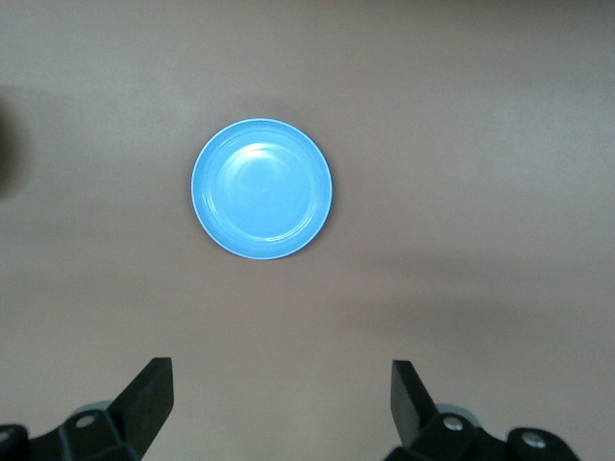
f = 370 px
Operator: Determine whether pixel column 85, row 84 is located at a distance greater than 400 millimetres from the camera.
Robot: yes
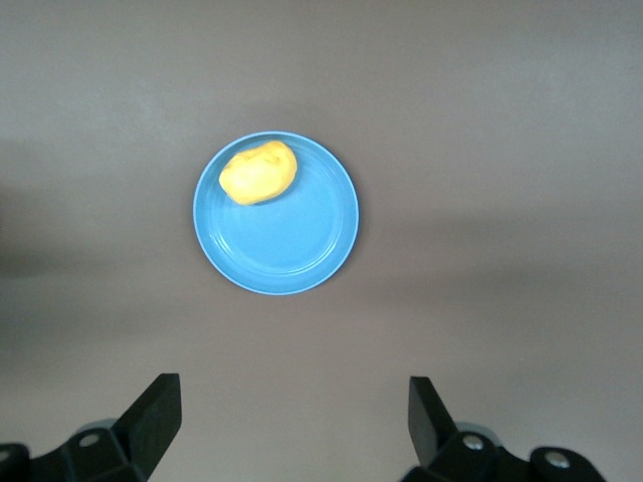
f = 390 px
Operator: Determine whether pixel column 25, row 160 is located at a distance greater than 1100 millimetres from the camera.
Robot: no
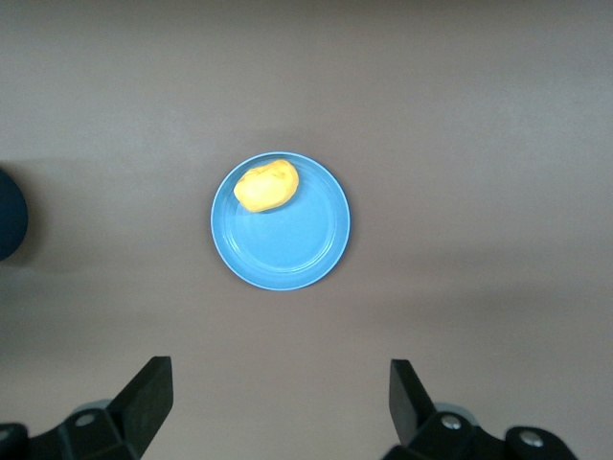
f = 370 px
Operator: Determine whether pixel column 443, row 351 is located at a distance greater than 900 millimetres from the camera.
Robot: no
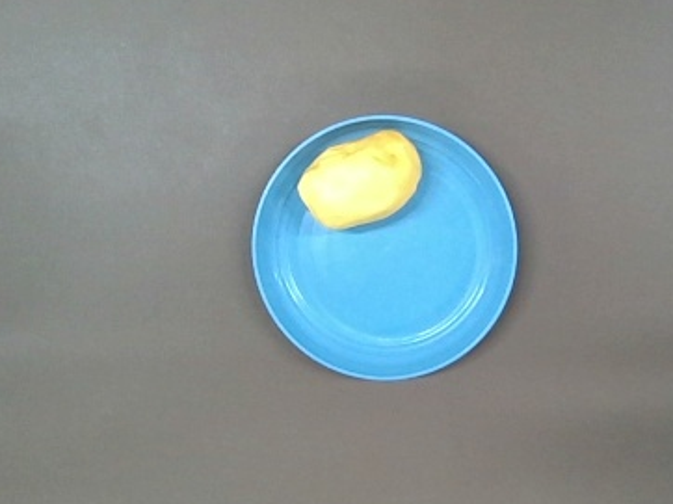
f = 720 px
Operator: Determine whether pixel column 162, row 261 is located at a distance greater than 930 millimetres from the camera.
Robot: no
